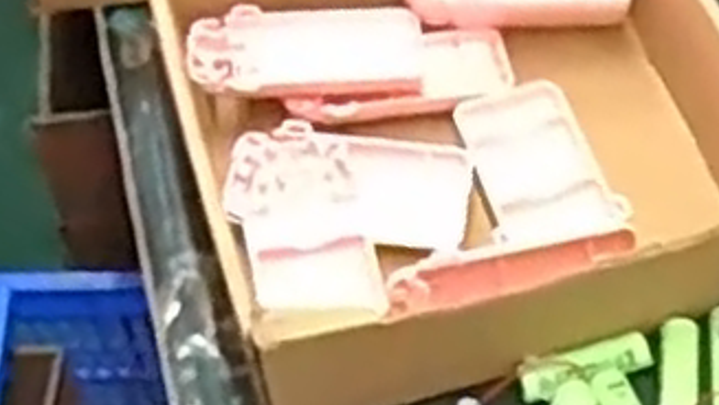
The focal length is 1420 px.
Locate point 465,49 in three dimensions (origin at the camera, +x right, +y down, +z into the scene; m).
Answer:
(0.045, -0.065, 0.604)

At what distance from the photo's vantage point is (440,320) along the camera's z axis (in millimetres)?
487

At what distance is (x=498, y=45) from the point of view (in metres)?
0.606

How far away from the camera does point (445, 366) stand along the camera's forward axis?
1.637 ft

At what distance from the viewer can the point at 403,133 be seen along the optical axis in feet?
1.924

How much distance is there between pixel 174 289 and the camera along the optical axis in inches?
21.98

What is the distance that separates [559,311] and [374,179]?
0.314 ft

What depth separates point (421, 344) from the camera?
0.488m

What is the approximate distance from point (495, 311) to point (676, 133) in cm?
13.7

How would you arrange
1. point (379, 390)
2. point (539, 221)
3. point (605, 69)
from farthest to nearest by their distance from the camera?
1. point (605, 69)
2. point (539, 221)
3. point (379, 390)

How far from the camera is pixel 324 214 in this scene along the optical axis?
1.807 feet

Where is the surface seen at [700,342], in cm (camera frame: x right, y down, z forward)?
(12.5, 5.1, 51.1)

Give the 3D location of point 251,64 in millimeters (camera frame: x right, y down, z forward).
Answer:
(-45, -58, 612)

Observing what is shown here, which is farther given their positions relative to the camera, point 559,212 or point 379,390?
point 559,212

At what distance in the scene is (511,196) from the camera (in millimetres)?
555

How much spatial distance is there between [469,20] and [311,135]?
0.295ft

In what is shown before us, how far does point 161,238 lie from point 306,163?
0.066m

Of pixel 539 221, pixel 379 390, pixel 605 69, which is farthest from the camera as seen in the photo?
pixel 605 69

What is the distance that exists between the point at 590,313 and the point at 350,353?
0.091 metres

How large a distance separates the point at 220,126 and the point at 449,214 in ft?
0.371

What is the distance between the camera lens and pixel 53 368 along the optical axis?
1037 mm
